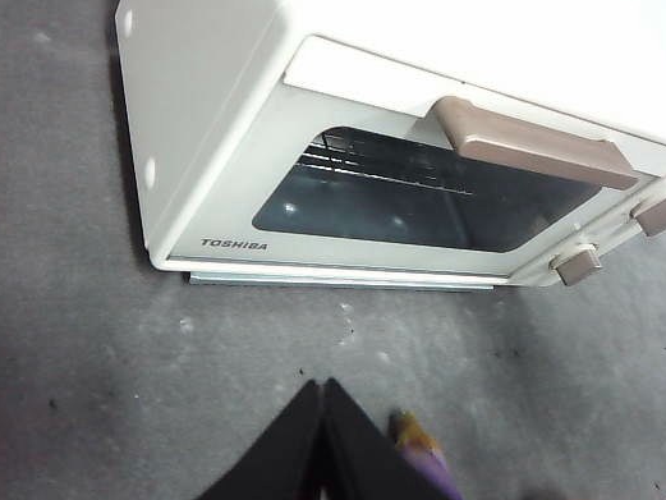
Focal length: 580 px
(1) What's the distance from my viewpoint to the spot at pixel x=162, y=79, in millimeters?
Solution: 316 millimeters, roughly.
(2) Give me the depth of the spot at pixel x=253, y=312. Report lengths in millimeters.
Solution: 377 millimeters, roughly.
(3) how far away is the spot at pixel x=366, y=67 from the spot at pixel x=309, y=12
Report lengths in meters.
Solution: approx 0.033 meters
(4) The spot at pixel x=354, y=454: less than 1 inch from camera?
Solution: no
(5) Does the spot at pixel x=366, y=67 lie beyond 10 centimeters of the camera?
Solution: yes
